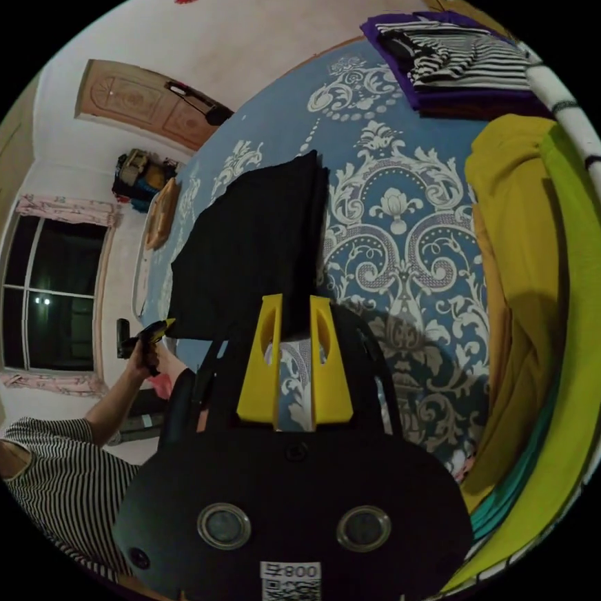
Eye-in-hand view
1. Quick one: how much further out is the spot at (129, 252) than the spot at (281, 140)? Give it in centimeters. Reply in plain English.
by 196.3 centimetres
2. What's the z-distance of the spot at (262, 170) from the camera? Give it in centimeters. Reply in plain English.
Approximately 34.2 centimetres.
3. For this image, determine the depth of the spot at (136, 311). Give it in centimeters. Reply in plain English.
About 98.2 centimetres from the camera.
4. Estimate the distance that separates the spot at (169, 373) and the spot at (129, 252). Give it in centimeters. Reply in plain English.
The distance is about 201.5 centimetres.
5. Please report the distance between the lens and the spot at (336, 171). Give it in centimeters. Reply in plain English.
About 24.6 centimetres from the camera.
